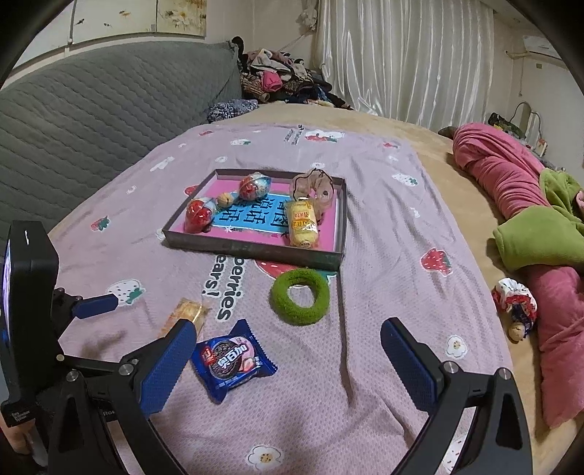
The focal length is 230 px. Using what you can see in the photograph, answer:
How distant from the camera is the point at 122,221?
15.57 inches

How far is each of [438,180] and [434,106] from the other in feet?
7.444

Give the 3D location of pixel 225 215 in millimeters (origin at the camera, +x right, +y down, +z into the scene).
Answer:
(-125, -78, 413)

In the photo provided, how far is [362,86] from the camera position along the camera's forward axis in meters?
1.785

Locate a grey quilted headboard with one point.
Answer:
[91, 106]

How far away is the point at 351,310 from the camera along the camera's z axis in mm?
262

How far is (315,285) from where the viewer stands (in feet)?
0.944

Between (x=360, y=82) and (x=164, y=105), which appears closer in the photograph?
(x=164, y=105)

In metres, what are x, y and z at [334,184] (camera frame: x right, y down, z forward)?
(0.096, -0.154, 0.464)

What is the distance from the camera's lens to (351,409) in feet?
0.589

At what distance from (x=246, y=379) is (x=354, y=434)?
12.3 centimetres

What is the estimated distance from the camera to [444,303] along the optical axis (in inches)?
10.28

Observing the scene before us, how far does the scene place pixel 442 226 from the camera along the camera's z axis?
393mm

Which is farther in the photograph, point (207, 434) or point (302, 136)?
point (302, 136)

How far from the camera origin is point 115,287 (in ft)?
0.910

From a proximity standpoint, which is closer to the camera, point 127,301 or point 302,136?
point 127,301

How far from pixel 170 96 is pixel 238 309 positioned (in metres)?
1.109

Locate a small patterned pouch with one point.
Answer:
(514, 303)

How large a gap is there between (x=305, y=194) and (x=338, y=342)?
0.256 m
